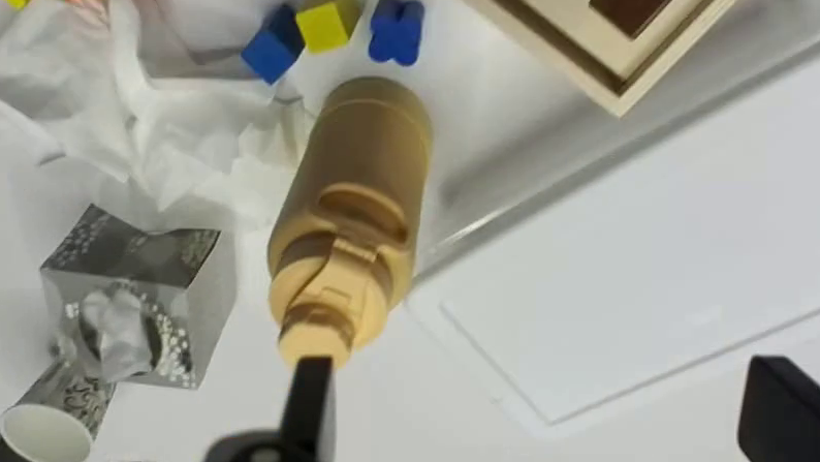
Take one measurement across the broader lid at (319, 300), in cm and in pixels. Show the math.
Actual span: about 6.6 cm
Edges: (271, 297), (388, 305)
Span in pixels = sqrt((388 - 271)^2 + (305 - 297)^2) = 117 px
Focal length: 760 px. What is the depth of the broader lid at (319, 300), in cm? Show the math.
Distance from the camera = focal length * actual span / span in pixels = 760 * 6.6 / 117 = 42.9 cm
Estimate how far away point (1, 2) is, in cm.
56.7
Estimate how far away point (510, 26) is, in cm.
42.5
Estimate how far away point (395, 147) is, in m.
0.513
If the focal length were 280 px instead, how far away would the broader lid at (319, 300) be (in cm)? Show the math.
Distance from the camera = focal length * actual span / span in pixels = 280 * 6.6 / 117 = 15.8 cm
